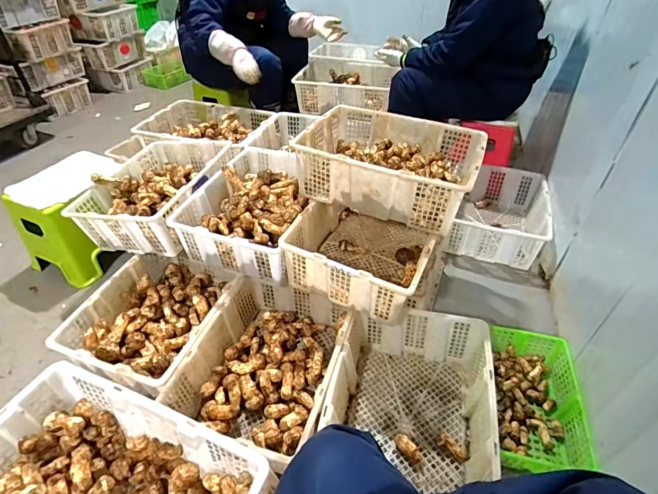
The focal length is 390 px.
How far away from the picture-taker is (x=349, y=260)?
44.15 inches

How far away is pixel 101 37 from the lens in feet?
7.413

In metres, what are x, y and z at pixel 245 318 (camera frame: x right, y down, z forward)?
(-0.250, 0.214, 1.159)

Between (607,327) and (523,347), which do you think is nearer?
(607,327)

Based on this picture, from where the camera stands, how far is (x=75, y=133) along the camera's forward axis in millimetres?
2109

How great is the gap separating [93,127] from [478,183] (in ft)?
6.741

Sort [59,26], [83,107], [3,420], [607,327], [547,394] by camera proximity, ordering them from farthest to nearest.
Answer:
[83,107] > [59,26] > [547,394] > [607,327] > [3,420]

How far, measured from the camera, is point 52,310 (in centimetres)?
119.7

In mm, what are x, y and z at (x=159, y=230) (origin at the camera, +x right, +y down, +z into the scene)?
(-474, -45, 1080)

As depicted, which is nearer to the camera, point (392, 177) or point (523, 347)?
point (392, 177)

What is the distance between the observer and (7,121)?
1.817 metres

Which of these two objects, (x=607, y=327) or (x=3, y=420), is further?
(x=607, y=327)

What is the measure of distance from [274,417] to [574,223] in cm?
100.5

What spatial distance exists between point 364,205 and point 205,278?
0.603m

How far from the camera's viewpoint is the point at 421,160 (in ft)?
3.745

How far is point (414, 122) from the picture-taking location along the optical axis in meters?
1.170

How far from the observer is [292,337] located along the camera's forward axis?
1087 mm

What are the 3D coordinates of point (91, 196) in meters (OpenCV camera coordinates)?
(-0.732, -0.156, 1.191)

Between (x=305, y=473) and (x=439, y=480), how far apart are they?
0.527 metres

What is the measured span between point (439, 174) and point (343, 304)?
0.462 metres

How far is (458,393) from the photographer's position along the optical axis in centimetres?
98.8

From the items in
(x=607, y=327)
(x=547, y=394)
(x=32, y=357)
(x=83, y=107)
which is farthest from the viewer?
(x=83, y=107)

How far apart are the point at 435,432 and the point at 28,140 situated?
2.243 m
